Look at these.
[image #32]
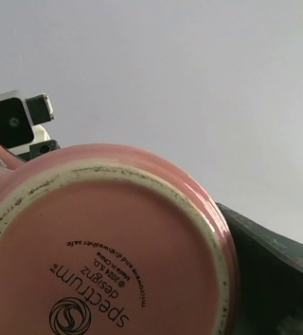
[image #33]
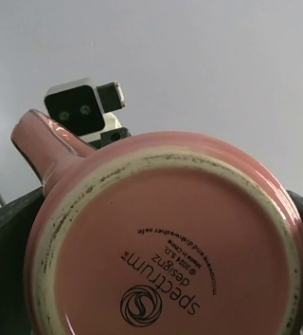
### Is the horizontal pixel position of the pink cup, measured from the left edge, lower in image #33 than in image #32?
no

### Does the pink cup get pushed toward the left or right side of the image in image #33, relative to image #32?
right

